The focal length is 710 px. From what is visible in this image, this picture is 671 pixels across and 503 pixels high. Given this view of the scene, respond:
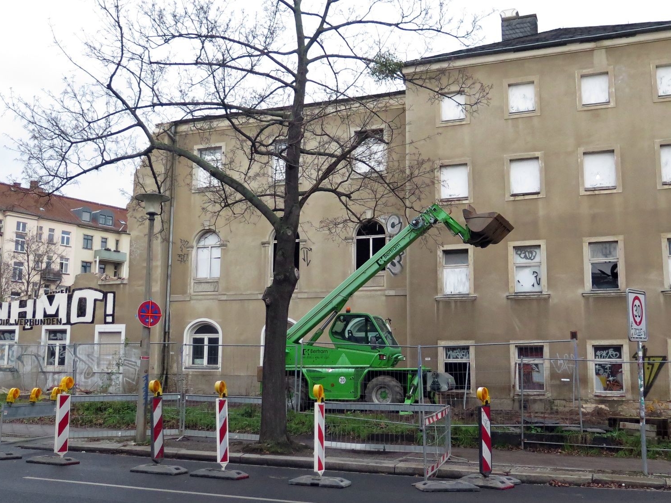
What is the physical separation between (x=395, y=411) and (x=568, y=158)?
1138cm

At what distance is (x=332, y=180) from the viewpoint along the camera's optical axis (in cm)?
2269

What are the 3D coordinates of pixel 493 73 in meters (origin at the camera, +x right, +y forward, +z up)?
(4.94, 22.06, 5.58)

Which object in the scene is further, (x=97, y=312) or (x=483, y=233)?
(x=97, y=312)

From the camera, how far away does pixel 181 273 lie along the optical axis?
26232 millimetres

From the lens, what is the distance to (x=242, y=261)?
83.2 ft

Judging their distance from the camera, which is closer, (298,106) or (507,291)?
(298,106)

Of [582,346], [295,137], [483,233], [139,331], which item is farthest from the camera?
[139,331]

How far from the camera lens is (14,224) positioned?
220 ft

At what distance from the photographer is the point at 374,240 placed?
2380cm

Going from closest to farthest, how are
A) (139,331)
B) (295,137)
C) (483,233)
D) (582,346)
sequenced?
(295,137)
(483,233)
(582,346)
(139,331)

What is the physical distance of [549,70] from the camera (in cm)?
2163

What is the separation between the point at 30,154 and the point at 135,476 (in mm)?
7054

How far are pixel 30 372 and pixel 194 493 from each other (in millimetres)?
15610

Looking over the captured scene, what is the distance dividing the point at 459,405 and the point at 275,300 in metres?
5.02

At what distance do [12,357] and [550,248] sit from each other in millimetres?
17422

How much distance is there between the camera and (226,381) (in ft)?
71.2

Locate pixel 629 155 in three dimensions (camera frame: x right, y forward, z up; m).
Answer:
(8.57, 20.57, 2.80)

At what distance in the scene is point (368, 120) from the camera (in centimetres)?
1528

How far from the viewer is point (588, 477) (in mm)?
10447

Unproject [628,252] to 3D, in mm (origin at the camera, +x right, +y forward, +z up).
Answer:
(8389, 20222, -19)

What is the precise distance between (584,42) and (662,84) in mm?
2565

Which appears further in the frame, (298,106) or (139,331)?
(139,331)
